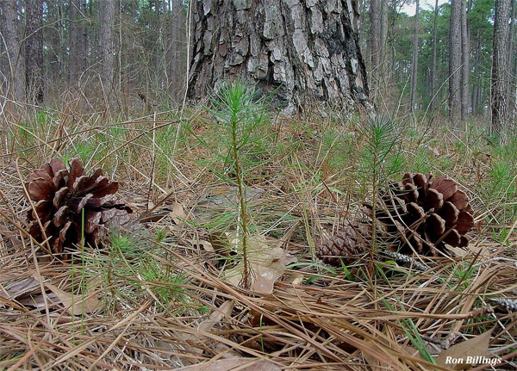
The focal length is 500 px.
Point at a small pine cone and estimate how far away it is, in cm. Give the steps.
Position in the image: (71, 205)
Endpoints: (28, 194), (130, 218)
Apparent size = √((130 − 28)² + (218 − 194)²) = 105 px
Real size ≈ 9.1 cm
Distance = focal length × real size ÷ apparent size = 500 × 9.1 ÷ 105 = 43.3 cm
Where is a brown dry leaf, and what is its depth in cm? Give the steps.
Position in the image: (261, 264)
Endpoints: (236, 285), (281, 248)
Apparent size = √((281 − 236)² + (285 − 248)²) = 58 px
Real size ≈ 4.6 cm
Distance = focal length × real size ÷ apparent size = 500 × 4.6 ÷ 58 = 39.7 cm
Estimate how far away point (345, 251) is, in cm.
40.0
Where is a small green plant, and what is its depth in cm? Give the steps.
Position in the image: (237, 155)
Endpoints: (235, 81), (244, 286)
Apparent size = √((244 − 235)² + (286 − 81)²) = 205 px
Real size ≈ 15.0 cm
Distance = focal length × real size ÷ apparent size = 500 × 15.0 ÷ 205 = 36.6 cm
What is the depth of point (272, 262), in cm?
40.0
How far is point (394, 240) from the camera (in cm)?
41.3
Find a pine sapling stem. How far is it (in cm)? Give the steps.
Position in the image: (242, 204)
Endpoints: (233, 116), (247, 287)
Apparent size = √((247 − 233)² + (287 − 116)²) = 172 px
Real size ≈ 12.5 cm
Distance = focal length × real size ÷ apparent size = 500 × 12.5 ÷ 172 = 36.3 cm
